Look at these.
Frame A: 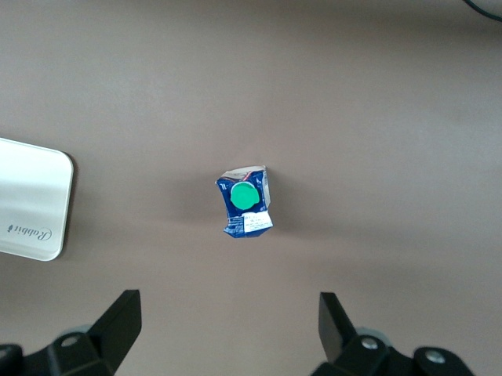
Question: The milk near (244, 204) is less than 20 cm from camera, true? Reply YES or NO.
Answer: NO.

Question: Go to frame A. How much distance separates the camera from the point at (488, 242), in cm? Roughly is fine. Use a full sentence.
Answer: The depth of the point at (488, 242) is 56 cm.

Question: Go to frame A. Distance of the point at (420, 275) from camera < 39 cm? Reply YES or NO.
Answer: NO.

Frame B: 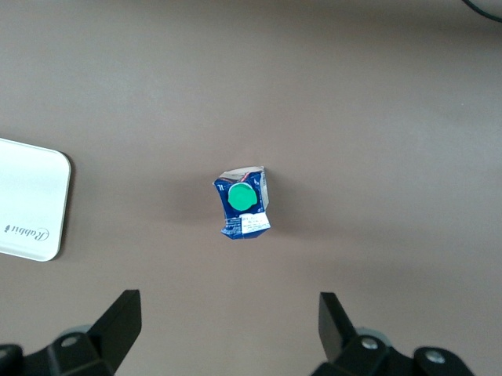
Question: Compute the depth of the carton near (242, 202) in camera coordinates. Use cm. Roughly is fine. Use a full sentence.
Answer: Judging by eye, the carton near (242, 202) is 37 cm from the camera.

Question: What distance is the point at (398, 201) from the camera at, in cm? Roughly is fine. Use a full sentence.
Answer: The point at (398, 201) sits 56 cm from the camera.

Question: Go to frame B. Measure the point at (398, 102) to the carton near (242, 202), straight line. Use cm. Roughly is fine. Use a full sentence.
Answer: The segment joining the point at (398, 102) and the carton near (242, 202) has a length of 36 cm.

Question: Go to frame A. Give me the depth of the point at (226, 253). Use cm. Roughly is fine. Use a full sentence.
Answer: From where the picture was taken, the point at (226, 253) is about 58 cm away.

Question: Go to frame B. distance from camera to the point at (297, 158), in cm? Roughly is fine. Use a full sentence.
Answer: The depth of the point at (297, 158) is 55 cm.

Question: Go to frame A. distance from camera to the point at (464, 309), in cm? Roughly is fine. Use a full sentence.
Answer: The point at (464, 309) is at a depth of 58 cm.

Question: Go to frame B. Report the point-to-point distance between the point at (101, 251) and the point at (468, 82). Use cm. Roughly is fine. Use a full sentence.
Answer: The distance of the point at (101, 251) from the point at (468, 82) is about 74 cm.

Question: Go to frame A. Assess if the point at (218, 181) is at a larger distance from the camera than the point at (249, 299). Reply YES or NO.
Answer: NO.

